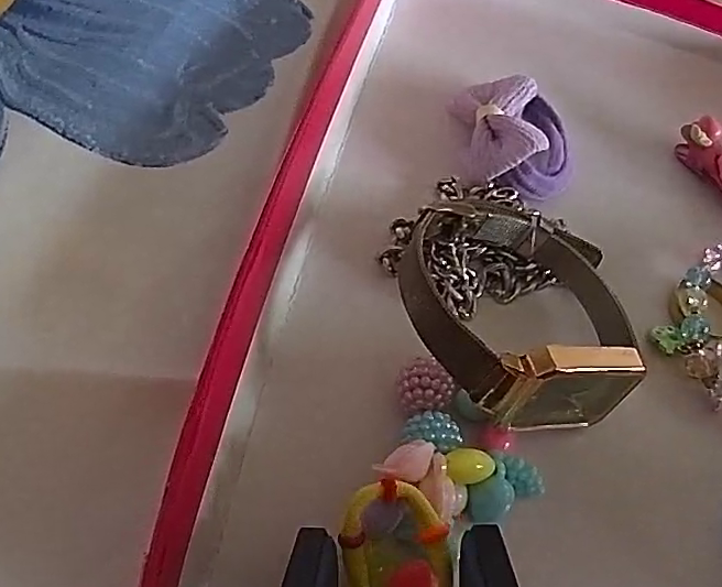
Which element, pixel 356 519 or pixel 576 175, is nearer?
pixel 356 519

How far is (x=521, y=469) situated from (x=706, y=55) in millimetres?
227

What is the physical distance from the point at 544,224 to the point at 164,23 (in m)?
0.14

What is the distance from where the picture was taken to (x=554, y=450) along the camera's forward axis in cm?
14.9

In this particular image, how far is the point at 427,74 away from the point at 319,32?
1.60 inches

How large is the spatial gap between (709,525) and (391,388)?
8.5cm

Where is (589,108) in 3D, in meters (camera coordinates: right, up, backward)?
(0.081, 0.069, -0.231)

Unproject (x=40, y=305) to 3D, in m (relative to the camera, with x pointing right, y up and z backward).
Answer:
(-0.076, -0.001, -0.147)

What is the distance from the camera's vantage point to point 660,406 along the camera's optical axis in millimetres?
159

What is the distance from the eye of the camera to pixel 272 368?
0.15 m

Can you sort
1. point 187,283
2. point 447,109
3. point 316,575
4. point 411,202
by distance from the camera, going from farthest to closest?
point 447,109
point 411,202
point 187,283
point 316,575

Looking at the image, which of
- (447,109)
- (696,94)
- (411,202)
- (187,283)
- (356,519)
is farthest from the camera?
(696,94)

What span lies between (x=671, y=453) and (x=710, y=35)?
209 mm

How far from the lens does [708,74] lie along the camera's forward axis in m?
0.26

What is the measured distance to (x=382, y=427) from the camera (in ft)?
0.48

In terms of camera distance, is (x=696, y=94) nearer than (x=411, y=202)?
No

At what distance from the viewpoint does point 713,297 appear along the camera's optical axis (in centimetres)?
18.4

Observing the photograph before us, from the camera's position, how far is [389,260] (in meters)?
0.18

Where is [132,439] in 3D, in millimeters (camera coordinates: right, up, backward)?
(-49, -30, -135)

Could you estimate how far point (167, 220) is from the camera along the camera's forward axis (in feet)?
0.56

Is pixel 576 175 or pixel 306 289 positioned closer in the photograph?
pixel 306 289

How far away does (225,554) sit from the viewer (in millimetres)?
126

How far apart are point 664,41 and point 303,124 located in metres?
0.19
